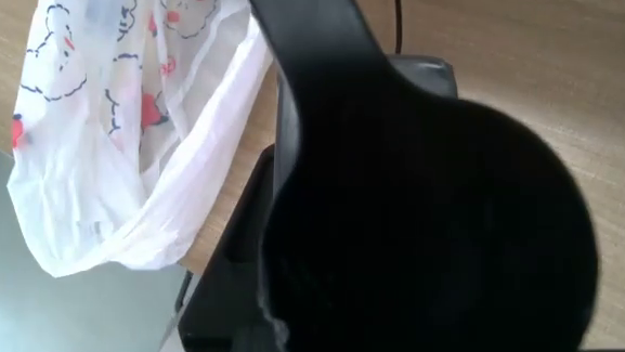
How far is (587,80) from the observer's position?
0.26 m

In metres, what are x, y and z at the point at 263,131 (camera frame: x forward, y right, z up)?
(0.326, -0.045, 0.041)

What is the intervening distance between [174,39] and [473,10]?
27.8cm

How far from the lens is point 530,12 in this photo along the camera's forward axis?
0.904 feet

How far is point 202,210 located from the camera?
326 millimetres

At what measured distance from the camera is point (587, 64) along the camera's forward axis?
0.26 meters

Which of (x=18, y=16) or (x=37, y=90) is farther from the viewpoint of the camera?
(x=18, y=16)

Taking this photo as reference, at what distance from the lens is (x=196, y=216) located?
1.065 feet

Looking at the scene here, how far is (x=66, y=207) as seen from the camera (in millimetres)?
297

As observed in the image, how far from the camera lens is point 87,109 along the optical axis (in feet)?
1.03

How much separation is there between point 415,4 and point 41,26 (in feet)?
1.00

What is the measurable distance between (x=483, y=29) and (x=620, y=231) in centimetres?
17.8

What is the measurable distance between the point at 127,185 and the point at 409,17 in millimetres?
302

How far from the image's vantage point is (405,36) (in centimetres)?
30.1

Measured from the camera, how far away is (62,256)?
0.27 metres

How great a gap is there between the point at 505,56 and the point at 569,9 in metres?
0.06

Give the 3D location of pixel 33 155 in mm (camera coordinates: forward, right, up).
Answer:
(281, -225, 17)

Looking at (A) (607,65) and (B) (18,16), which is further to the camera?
(B) (18,16)

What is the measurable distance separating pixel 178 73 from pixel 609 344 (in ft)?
1.36

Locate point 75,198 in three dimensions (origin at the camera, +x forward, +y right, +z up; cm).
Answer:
(30.4, -20.6, -2.0)
